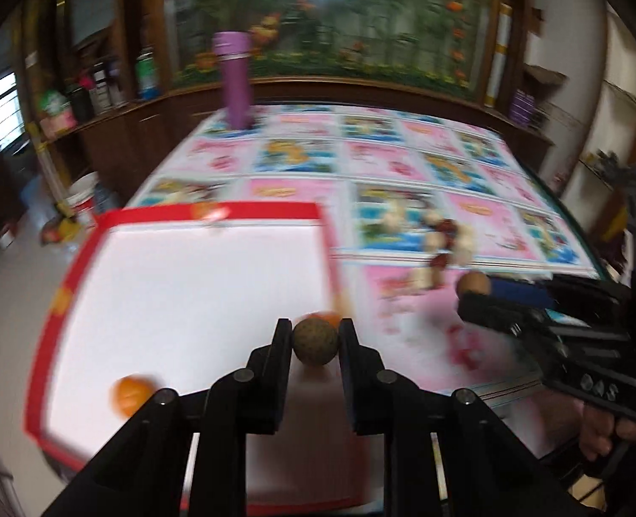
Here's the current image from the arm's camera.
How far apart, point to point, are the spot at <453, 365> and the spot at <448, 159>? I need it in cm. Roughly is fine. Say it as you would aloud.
forty-one centimetres

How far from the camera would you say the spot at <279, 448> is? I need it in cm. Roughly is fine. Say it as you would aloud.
thirteen centimetres

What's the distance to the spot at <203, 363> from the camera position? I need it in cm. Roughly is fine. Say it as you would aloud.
seventeen centimetres

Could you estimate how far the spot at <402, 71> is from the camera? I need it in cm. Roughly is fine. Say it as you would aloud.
one hundred eight centimetres

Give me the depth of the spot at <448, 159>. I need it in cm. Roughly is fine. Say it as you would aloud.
forty-four centimetres

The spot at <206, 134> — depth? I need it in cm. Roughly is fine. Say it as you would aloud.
forty-five centimetres

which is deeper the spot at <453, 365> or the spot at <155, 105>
the spot at <155, 105>

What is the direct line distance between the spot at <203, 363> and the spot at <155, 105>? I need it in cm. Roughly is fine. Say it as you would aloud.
one hundred forty-six centimetres

